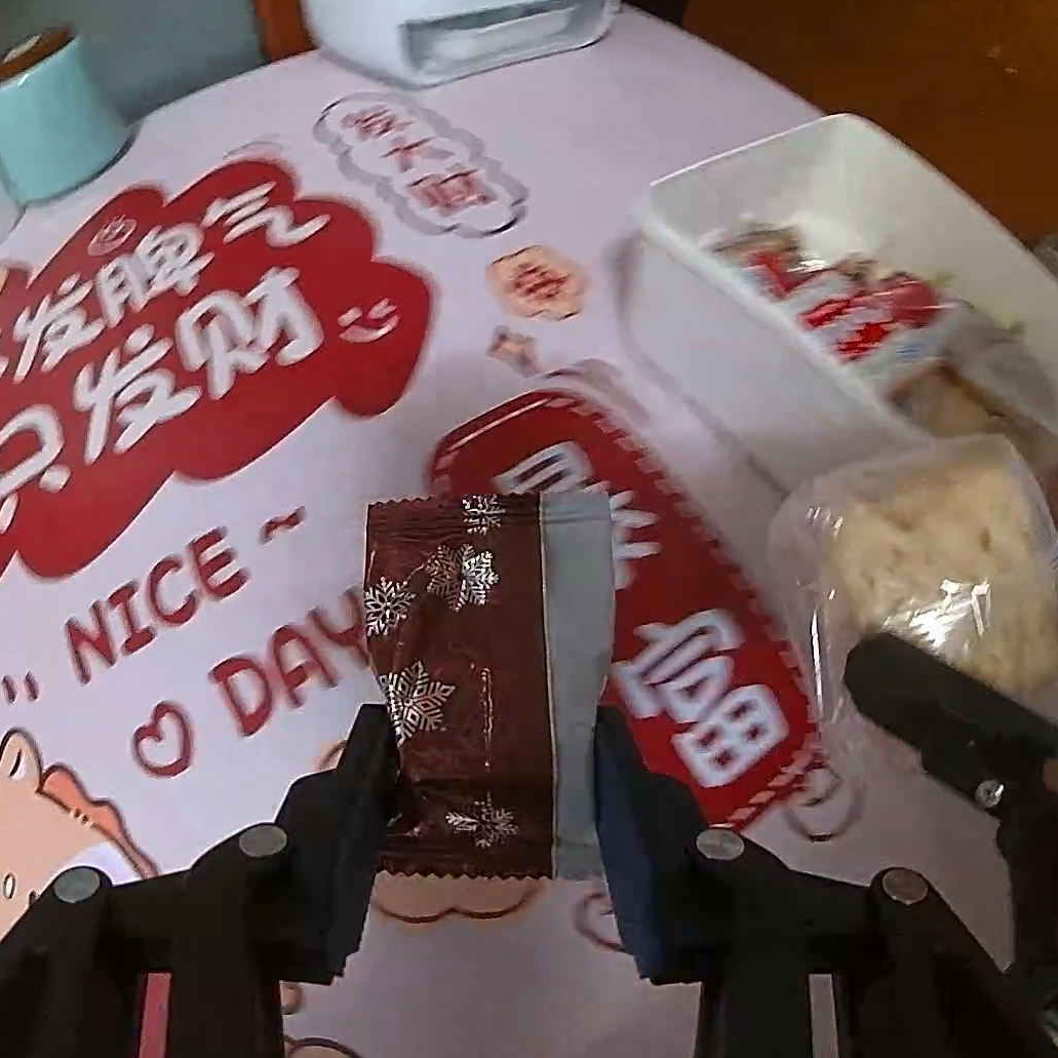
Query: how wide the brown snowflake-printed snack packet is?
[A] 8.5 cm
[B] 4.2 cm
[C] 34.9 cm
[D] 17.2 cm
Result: [B] 4.2 cm
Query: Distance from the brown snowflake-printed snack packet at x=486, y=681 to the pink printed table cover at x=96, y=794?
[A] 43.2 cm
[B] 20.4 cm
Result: [B] 20.4 cm
